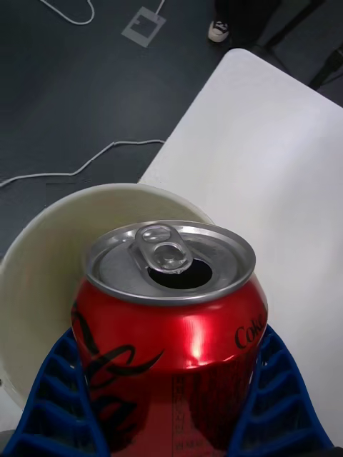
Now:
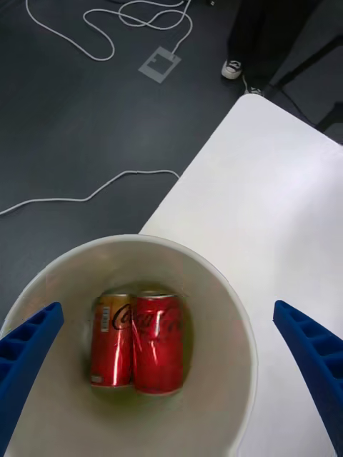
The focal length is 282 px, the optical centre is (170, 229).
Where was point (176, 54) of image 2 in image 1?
[160, 15]
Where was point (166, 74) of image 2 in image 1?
[151, 37]
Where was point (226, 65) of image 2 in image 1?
[213, 26]
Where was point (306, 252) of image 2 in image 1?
[296, 208]
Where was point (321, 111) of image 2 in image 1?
[312, 73]
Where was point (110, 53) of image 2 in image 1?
[90, 16]
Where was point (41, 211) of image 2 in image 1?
[30, 186]
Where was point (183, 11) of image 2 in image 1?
out of view
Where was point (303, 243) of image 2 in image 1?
[293, 200]
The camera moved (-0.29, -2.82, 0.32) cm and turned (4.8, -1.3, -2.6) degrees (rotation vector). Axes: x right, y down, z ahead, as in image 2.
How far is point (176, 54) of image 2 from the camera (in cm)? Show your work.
Match in image 1: (160, 15)
Lens distortion: small
Without the rotation = (160, 15) rotated by (-4.8, 1.3, 2.6) degrees = (175, 50)
Disparity in y = 50 - 54 = -4 px, too small to triangulate
Depth ≈ 165.4 cm
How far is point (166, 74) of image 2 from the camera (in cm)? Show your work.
Match in image 1: (151, 37)
Lens distortion: small
Without the rotation = (151, 37) rotated by (-4.8, 1.3, 2.6) degrees = (166, 69)
Disparity in y = 69 - 74 = -5 px, too small to triangulate
Depth ≈ 159.9 cm
